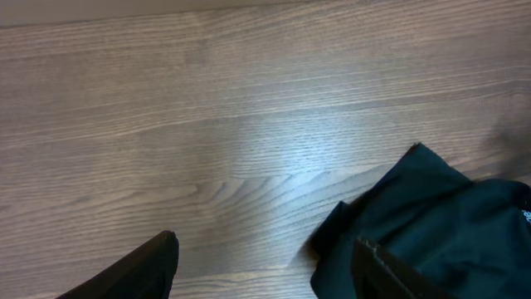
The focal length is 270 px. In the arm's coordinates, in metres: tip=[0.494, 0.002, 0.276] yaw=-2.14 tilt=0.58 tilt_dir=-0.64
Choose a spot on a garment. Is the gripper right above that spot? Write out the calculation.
Garment: at (446, 221)
Going straight down, the gripper lands at: (255, 199)
Offset right in the image ≈ 0.256 m
Offset up in the image ≈ -0.026 m
Image right, in the arm's axes = (cos(yaw), sin(yaw)) = (cos(-2.14), sin(-2.14)) = (-0.539, -0.842)
Image up, in the arm's axes = (-sin(yaw), cos(yaw)) = (0.842, -0.539)
Move = offset right × image right + offset up × image up = 0.256 × (-0.539, -0.842) + (-0.026) × (0.842, -0.539) = (-0.160, -0.202) m
Goal = tip + move = (0.494, 0.002) + (-0.160, -0.202) = (0.334, -0.200) m
Distance to move = √((-0.160)² + (-0.202)²) = 0.258 m
Lined up (within 0.02 m)? 0.258 ≥ 0.02, so no
